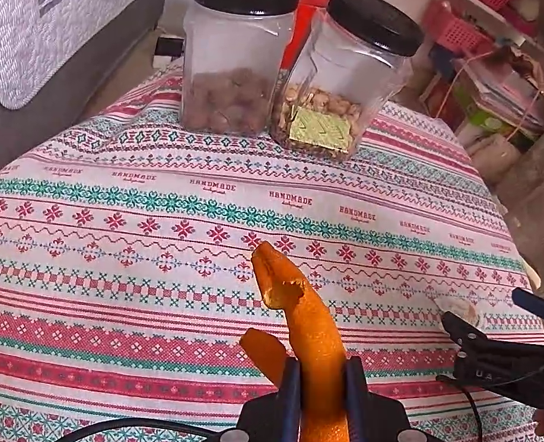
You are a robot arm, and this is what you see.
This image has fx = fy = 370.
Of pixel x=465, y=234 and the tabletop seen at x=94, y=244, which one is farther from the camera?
Pixel x=465, y=234.
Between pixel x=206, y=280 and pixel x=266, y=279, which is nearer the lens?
Pixel x=266, y=279.
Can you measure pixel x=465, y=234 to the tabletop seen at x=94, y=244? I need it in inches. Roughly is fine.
16 inches.
